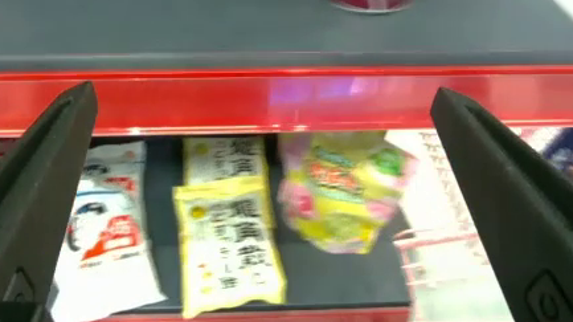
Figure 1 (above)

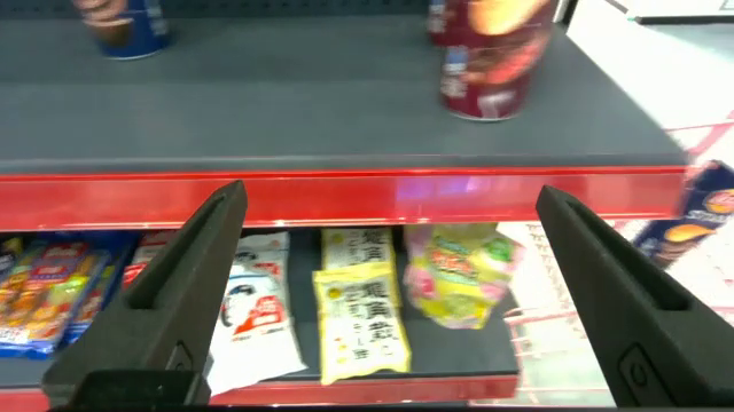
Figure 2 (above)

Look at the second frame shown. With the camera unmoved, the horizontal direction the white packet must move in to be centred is right.
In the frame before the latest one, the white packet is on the left.
